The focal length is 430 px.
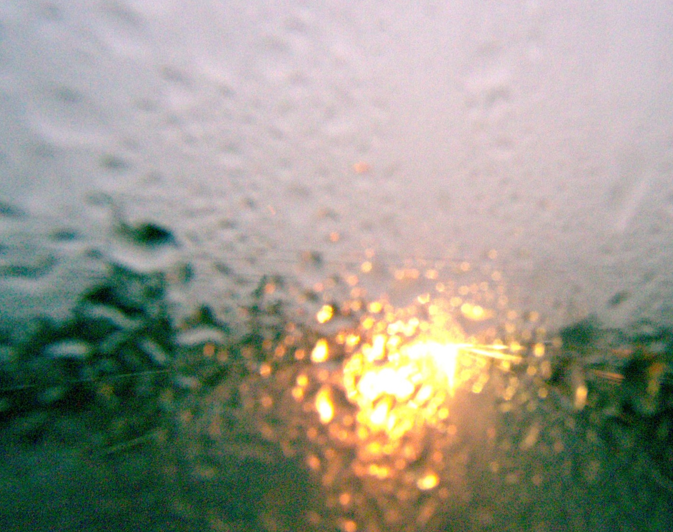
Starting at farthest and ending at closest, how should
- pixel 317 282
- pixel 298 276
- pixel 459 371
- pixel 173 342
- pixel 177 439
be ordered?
pixel 317 282
pixel 298 276
pixel 173 342
pixel 177 439
pixel 459 371

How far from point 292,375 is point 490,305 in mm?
20114

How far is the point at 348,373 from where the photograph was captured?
75.0 feet

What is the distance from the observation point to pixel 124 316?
19.8m

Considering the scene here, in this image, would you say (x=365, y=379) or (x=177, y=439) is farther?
(x=365, y=379)

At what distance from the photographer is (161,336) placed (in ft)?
70.6

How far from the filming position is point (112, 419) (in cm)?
1128

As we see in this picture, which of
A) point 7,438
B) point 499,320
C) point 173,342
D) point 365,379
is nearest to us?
point 499,320

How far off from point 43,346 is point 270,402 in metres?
54.4

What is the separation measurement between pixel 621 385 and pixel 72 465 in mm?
9532

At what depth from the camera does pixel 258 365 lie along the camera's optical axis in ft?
76.8

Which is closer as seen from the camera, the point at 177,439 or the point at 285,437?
the point at 285,437

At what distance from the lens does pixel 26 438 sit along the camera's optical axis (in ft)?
31.4

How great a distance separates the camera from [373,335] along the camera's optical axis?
69330mm

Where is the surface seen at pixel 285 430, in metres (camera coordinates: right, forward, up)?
(-0.97, 8.40, -3.19)

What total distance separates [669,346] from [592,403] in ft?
112

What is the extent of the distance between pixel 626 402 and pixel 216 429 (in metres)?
8.63

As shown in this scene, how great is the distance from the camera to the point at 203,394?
16.1 metres

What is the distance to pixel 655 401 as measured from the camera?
6197 millimetres

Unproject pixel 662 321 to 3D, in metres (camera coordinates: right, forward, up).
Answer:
(30.58, 34.83, -4.76)

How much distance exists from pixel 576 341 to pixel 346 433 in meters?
23.6

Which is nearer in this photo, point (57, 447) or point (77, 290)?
point (57, 447)

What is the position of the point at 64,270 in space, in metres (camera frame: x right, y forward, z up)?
(-20.22, 39.98, -0.97)
